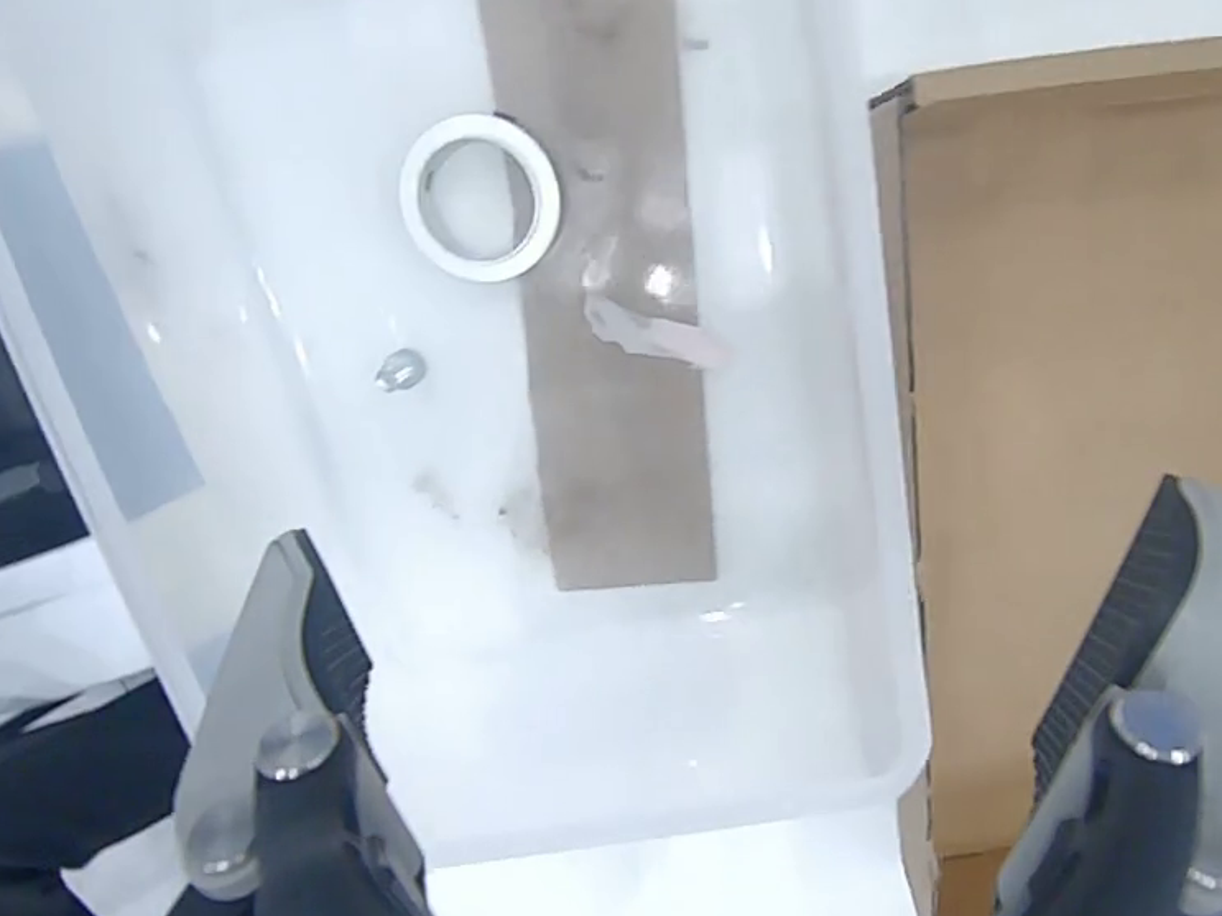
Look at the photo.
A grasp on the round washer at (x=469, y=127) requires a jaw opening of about two inches.
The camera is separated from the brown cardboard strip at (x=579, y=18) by nine inches.
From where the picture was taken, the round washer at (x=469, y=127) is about nine inches away.
